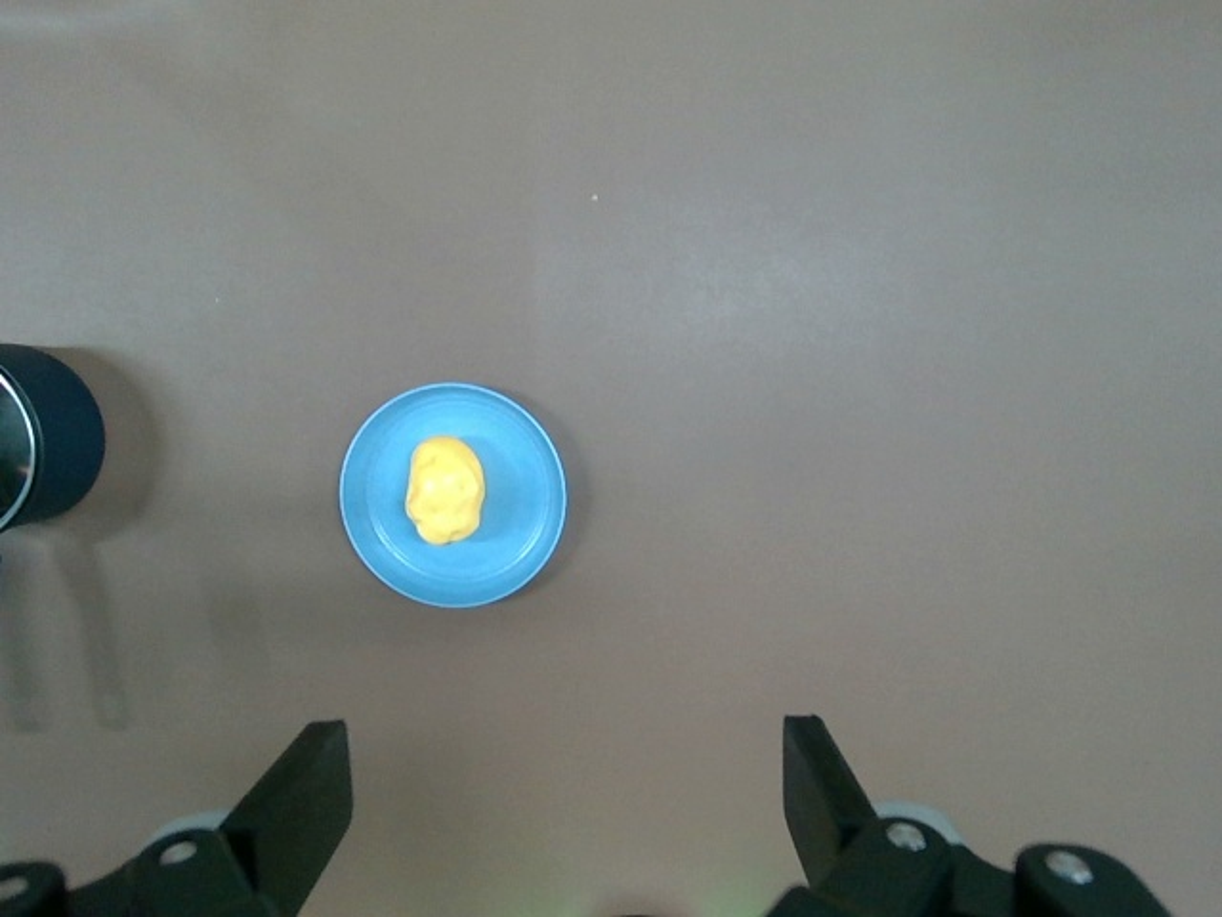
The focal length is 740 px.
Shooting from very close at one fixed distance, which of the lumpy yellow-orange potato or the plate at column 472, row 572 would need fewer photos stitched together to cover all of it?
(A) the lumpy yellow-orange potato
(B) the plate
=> (A) the lumpy yellow-orange potato
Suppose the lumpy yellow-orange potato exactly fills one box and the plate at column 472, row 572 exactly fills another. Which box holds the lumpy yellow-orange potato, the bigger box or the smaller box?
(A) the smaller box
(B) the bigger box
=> (A) the smaller box
